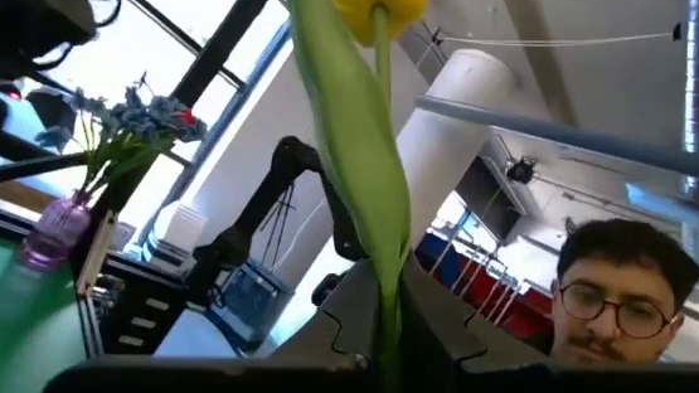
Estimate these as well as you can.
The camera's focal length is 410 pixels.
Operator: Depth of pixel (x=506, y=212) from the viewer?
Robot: about 4.65 meters
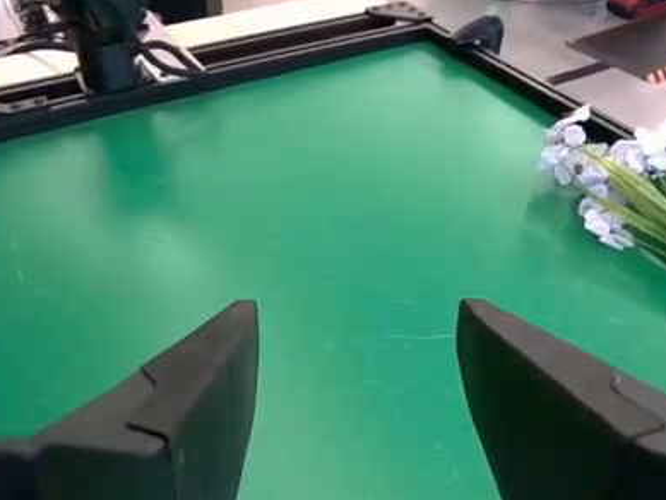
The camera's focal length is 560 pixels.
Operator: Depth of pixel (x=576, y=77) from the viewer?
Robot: about 2.39 meters
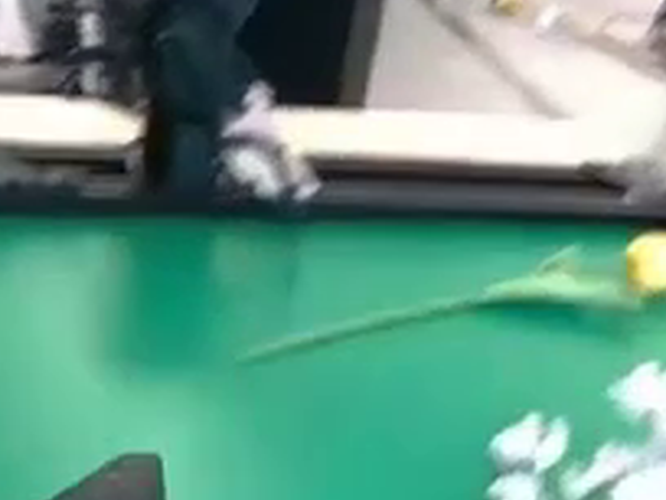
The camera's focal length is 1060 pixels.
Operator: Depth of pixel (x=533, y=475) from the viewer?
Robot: about 0.52 meters
